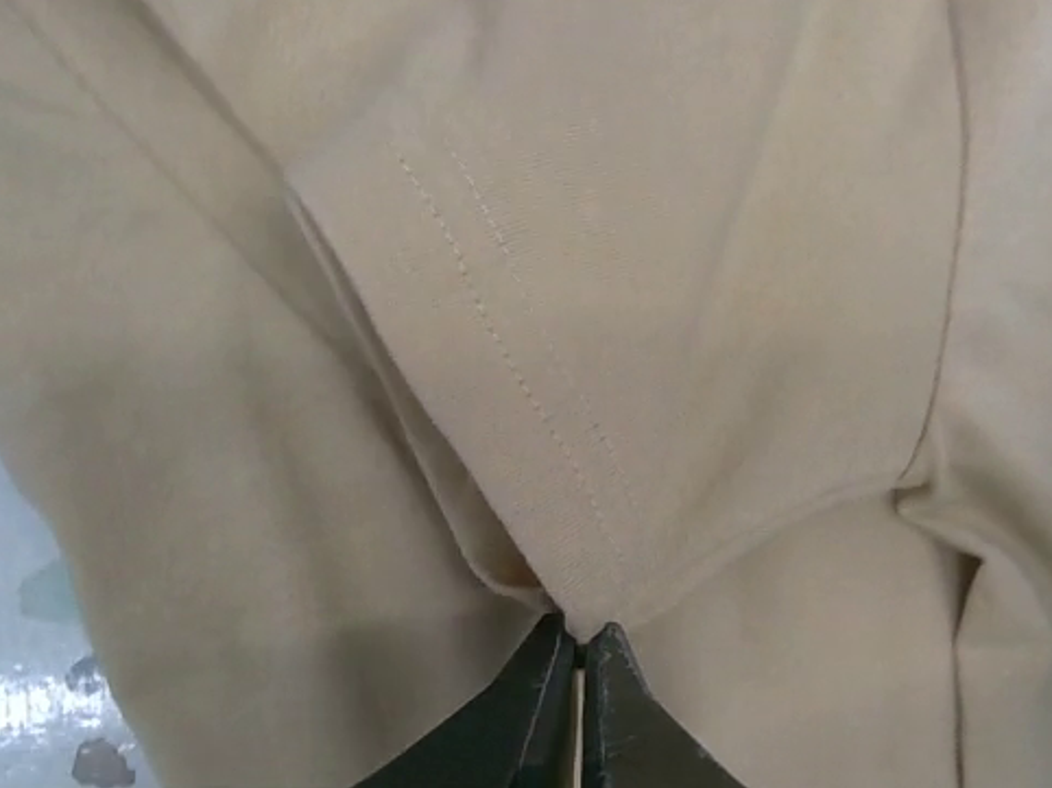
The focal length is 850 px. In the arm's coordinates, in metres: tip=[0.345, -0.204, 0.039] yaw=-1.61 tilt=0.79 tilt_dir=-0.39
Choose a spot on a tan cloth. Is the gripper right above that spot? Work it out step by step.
Tan cloth: pixel (393, 311)
Going straight down, the gripper lands at: (558, 617)
Gap right in the image ≈ -0.029 m
Gap up in the image ≈ 0.056 m
Image right, in the arm's axes = (cos(yaw), sin(yaw)) = (cos(-1.61), sin(-1.61)) = (-0.039, -0.999)
Image up, in the arm's axes = (-sin(yaw), cos(yaw)) = (0.999, -0.039)
Move = gap right × image right + gap up × image up = -0.029 × (-0.039, -0.999) + 0.056 × (0.999, -0.039) = (0.057, 0.027) m
Goal = tip + move = (0.345, -0.204) + (0.057, 0.027) = (0.402, -0.177) m
Distance to move = √(0.057² + 0.027²) = 0.063 m
Lined up (within 0.02 m)? 0.063 ≥ 0.02, so no
